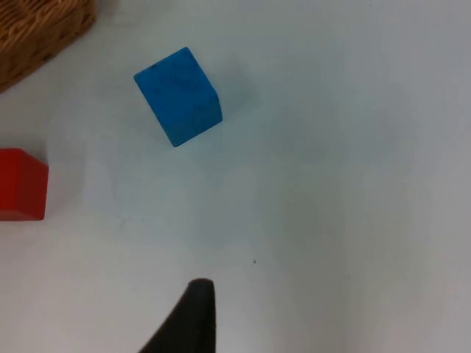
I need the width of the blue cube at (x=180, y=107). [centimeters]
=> 5.0 centimeters
